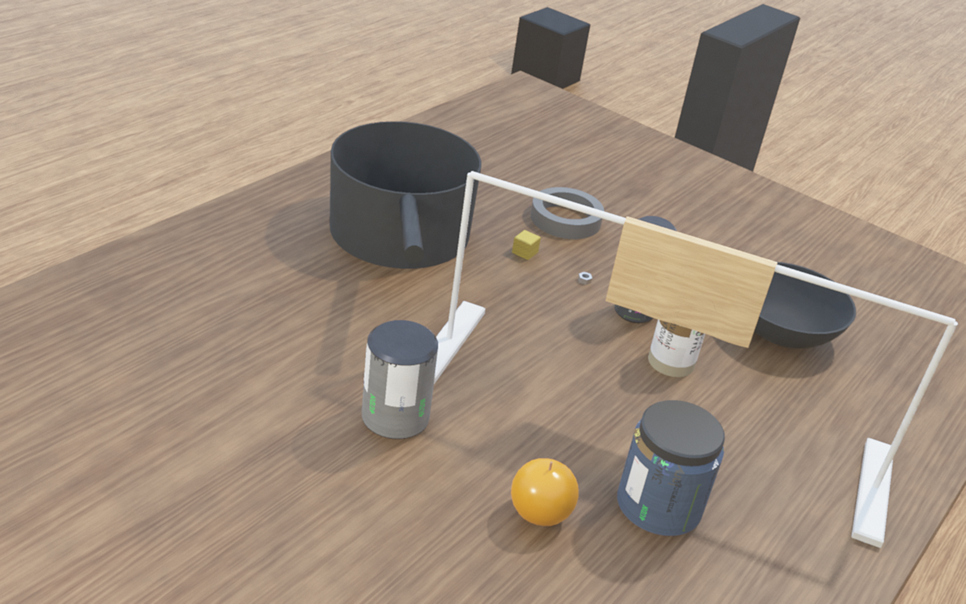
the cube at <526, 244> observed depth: 1.44 metres.
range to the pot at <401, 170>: 1.53 metres.
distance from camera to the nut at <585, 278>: 1.42 metres.
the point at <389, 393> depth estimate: 1.10 metres.
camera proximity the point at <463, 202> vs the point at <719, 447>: The point at <719, 447>.
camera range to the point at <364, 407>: 1.13 metres.
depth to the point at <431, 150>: 1.51 metres.
